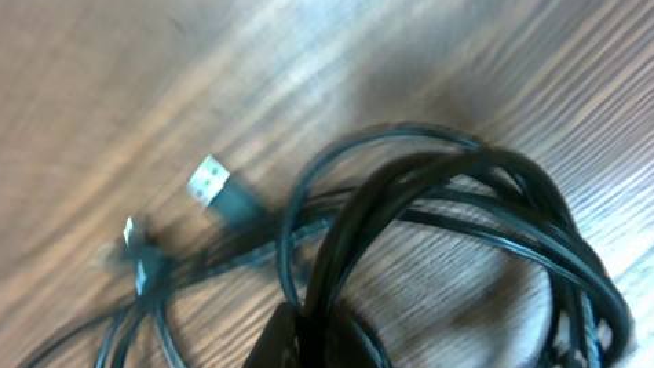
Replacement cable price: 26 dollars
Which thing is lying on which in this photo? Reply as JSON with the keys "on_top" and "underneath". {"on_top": "black cables", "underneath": "wood-grain surface"}
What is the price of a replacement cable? A replacement cable costs 26 dollars.
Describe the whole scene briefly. A looped bundle of dark cables lies on a brown surface with a wood-grain pattern. A plug with a shiny metal end sticks out near the middle, and the left side of the view is blurry. Dark gripper tips show at the bottom edge.
How far is it from the small silver plug near (212, 182) over to pixel (394, 123)? A rough figure will do. Tell me briefly. Close to 75mm.
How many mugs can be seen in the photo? There are no mugs in the photo.
